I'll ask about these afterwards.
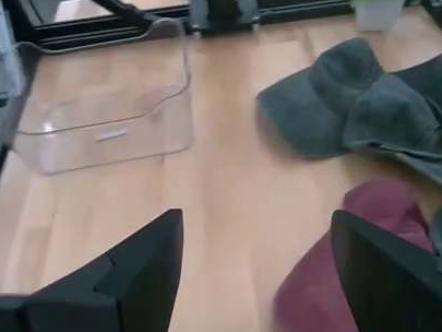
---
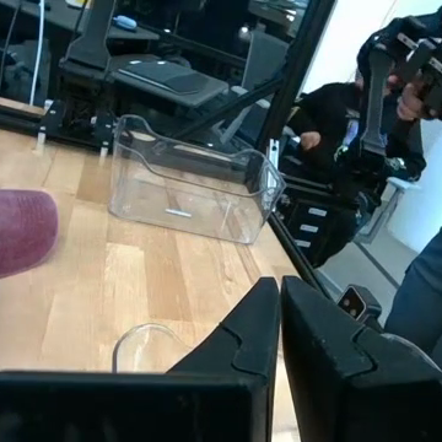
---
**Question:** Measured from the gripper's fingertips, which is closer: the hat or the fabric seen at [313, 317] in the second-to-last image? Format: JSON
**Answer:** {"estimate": "fabric"}

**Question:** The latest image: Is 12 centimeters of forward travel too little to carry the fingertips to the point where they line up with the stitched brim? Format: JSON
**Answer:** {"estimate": true}

